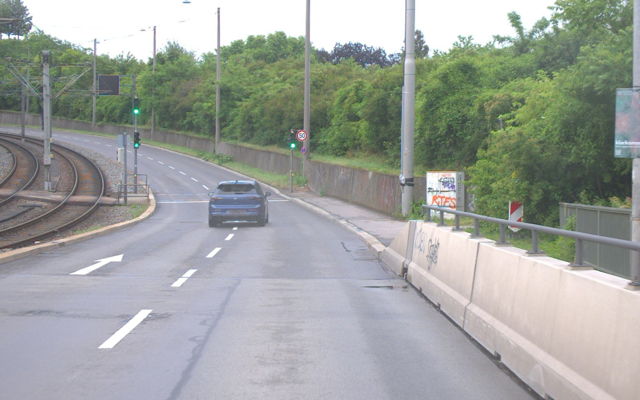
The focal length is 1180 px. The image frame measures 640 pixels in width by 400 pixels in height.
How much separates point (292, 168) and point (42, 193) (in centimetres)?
2120

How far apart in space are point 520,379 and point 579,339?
65.9 inches

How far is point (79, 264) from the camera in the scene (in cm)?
2013

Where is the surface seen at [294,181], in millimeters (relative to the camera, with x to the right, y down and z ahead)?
(-1419, -1026, 65080)

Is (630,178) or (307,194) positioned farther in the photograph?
(307,194)

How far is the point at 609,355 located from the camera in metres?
6.93

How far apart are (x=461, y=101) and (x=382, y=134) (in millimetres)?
13190

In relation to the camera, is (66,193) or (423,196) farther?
(66,193)

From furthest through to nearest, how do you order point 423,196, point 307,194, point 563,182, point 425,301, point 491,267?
point 307,194, point 423,196, point 563,182, point 425,301, point 491,267

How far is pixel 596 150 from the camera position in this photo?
2396cm

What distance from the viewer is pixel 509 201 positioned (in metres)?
26.4

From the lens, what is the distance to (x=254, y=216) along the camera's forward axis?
3571cm

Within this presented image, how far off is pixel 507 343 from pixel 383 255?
529 inches

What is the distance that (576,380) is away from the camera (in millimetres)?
7511

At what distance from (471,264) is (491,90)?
27.5m

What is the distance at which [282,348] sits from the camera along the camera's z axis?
35.3 ft

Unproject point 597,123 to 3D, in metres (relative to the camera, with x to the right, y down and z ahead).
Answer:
(5.64, -1.55, 23.91)

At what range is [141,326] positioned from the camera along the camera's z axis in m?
12.1

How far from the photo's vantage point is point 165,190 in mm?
61823

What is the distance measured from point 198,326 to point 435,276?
430 centimetres

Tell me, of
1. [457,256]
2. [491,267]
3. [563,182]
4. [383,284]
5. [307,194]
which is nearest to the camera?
[491,267]

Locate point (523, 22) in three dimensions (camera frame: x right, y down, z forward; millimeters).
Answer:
(7300, -6346, 42199)

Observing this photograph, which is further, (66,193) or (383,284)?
(66,193)
